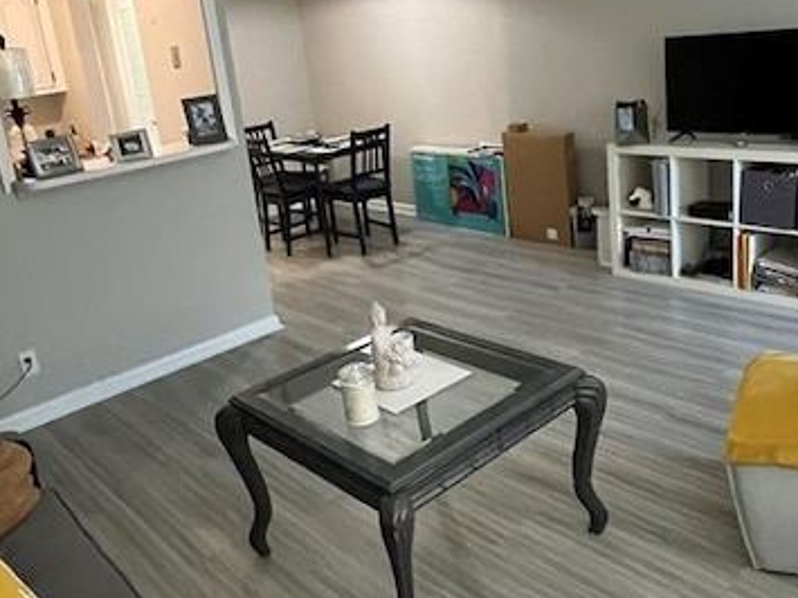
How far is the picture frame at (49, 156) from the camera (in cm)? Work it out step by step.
Edges: (24, 155), (80, 155)
Physical size: about 25.3 cm
Apparent size = 80 - 24 = 56 px
Focal length: about 790 px
Depth = focal length * physical size / apparent size = 790 * 25.3 / 56 = 356.9 cm
